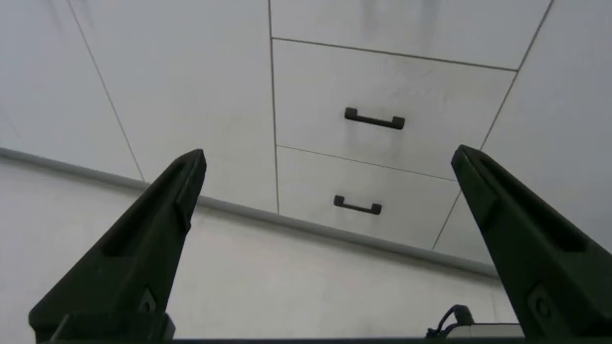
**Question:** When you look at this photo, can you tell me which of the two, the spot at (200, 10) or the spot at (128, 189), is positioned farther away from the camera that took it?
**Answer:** The spot at (128, 189).

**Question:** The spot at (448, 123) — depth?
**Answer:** Around 0.543 metres.

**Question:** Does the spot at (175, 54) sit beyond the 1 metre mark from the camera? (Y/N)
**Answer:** N.

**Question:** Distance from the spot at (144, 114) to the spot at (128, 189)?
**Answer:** Around 0.366 metres.

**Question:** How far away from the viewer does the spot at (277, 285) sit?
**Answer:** Around 0.779 metres.

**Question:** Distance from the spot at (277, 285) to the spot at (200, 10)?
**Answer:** Around 0.599 metres.

